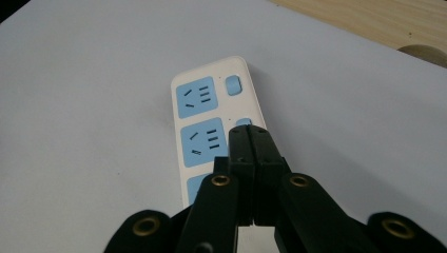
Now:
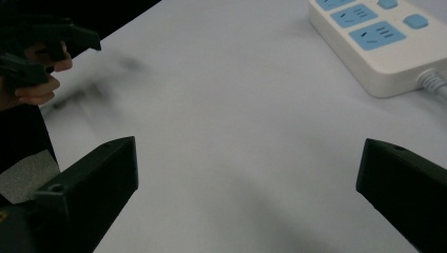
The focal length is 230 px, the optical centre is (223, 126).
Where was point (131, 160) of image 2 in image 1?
on the gripper
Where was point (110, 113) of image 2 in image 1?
out of view
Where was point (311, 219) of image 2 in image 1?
out of view
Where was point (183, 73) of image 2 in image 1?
[34, 156]
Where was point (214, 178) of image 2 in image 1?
out of view
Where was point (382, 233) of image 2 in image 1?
out of view
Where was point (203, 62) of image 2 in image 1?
[58, 143]
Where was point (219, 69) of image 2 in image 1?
[71, 161]
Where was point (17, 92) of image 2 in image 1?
out of view
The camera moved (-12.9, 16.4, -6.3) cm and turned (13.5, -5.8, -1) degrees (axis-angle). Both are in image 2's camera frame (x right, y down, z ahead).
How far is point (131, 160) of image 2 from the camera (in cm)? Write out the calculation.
In image 1: it moves with the camera, so can't triangulate
Depth by eye ≈ 8.9 cm
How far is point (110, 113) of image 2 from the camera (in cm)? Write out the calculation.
In image 1: out of view, so can't triangulate
Depth by eye ≈ 32.0 cm
